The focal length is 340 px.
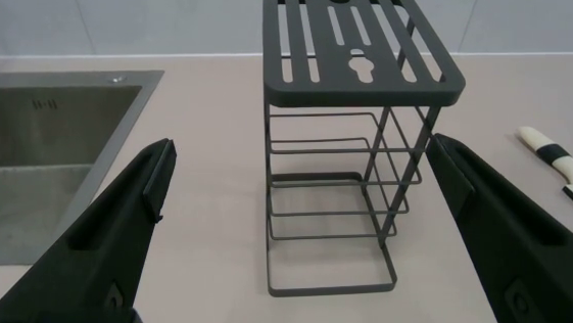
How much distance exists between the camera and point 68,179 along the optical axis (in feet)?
2.025

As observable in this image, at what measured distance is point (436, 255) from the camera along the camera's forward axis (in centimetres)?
32.5

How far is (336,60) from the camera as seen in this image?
19.3cm

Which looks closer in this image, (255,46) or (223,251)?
(223,251)

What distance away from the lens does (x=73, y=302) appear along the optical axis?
0.064 metres

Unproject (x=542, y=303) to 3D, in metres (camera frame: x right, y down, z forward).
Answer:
(0.057, 0.032, 0.075)

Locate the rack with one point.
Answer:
(362, 42)

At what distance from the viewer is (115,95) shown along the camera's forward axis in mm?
571

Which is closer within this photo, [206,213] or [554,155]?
[206,213]

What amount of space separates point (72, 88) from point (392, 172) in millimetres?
541

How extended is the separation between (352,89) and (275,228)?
20.6 centimetres

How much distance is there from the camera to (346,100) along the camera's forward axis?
0.176 meters

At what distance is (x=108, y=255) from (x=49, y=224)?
0.600 m

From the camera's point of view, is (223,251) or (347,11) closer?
(347,11)

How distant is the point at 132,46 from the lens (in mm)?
657

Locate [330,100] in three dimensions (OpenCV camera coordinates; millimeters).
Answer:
(22, -31, 175)

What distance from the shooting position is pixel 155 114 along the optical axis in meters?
0.503

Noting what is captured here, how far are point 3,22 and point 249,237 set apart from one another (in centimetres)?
66.8
